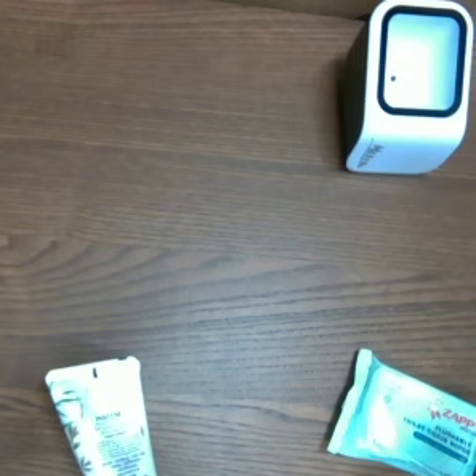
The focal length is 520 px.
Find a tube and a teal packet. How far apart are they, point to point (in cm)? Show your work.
Tube: pixel (93, 390), depth ≈ 38.5 cm
Teal packet: pixel (409, 427), depth ≈ 41.4 cm
Gap across the image ≈ 24.9 cm
Depth gap = 41.4 - 38.5 = 2.9 cm
Total distance = √(gap across the image² + depth gap²) = √(24.9² + 2.9²) = 25.1 cm
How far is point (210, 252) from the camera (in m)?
0.45
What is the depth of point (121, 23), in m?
0.49
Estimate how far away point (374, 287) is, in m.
0.46
